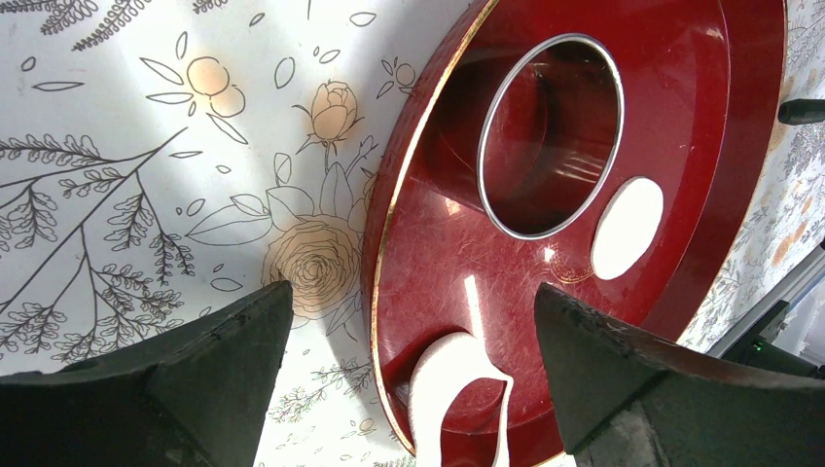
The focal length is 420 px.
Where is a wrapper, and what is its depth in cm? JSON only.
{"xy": [627, 227], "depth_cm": 25.1}
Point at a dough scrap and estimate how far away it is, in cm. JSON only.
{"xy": [457, 389], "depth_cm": 20.8}
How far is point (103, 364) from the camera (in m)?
0.073
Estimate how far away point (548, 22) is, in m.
0.166
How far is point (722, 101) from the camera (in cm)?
26.2
